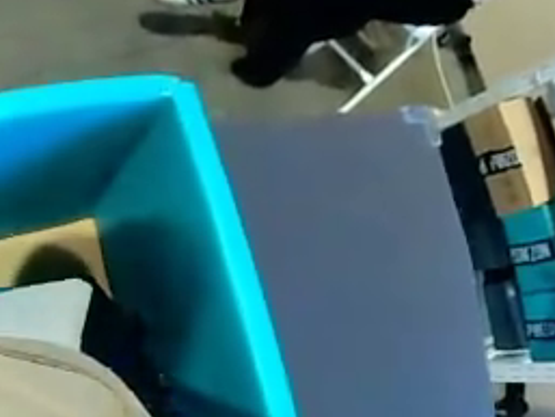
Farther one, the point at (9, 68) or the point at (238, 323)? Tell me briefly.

The point at (9, 68) is more distant.

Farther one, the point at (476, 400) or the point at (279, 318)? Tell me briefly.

The point at (476, 400) is more distant.

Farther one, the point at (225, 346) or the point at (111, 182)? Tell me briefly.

The point at (111, 182) is more distant.

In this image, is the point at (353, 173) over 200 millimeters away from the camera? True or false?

true

